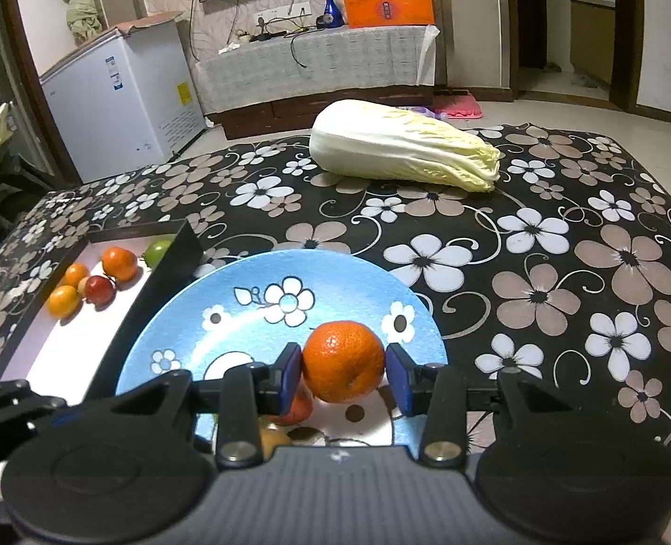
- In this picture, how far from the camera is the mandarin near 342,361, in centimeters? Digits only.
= 13.1
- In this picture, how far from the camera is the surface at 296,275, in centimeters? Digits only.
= 25.7
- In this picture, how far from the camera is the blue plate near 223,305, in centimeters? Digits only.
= 25.5
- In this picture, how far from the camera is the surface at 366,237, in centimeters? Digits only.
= 31.1
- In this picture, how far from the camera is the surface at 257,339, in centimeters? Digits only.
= 24.0
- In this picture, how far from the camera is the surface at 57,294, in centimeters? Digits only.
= 28.2
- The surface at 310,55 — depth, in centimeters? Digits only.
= 143.6
